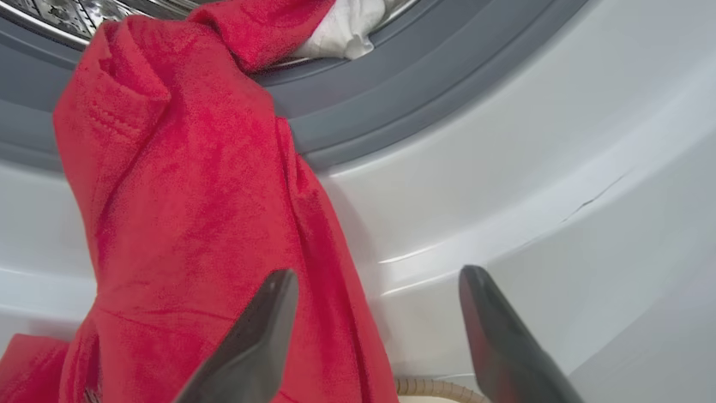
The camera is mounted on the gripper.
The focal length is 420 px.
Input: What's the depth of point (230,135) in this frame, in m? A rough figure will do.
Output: Point (230,135) sits about 0.16 m away.
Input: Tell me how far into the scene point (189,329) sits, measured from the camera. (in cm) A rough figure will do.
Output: 20 cm, roughly.
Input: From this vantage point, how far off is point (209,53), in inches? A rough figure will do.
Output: About 7 in.
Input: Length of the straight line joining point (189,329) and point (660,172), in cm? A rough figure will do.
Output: That's roughly 23 cm.
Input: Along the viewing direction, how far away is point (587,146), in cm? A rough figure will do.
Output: The depth is 18 cm.
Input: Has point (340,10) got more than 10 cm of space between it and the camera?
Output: Yes
